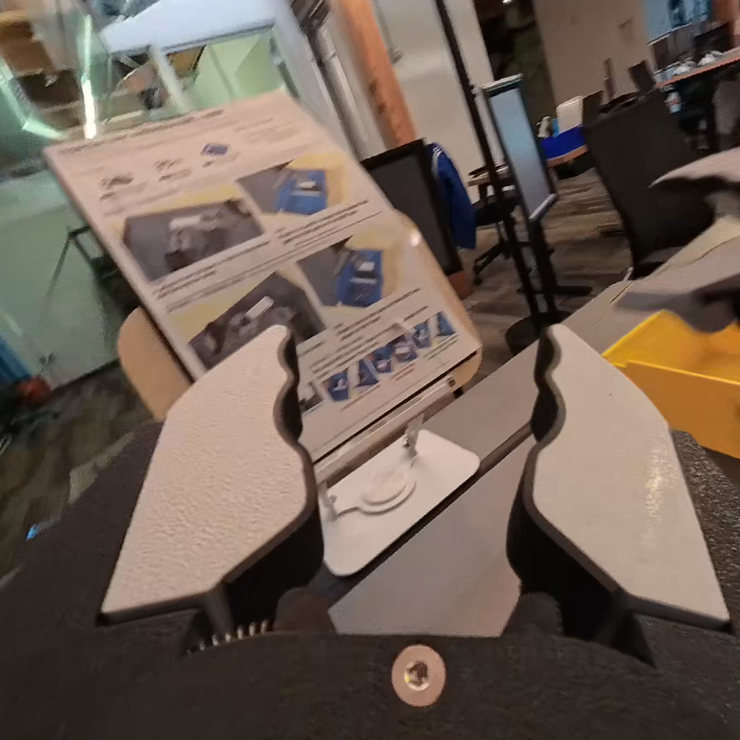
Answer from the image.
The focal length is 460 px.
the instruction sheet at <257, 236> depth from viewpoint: 0.493 m
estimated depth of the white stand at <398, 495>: 0.585 m
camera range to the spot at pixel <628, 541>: 0.064 m
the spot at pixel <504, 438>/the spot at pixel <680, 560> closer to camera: the spot at pixel <680, 560>
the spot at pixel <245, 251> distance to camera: 0.486 m
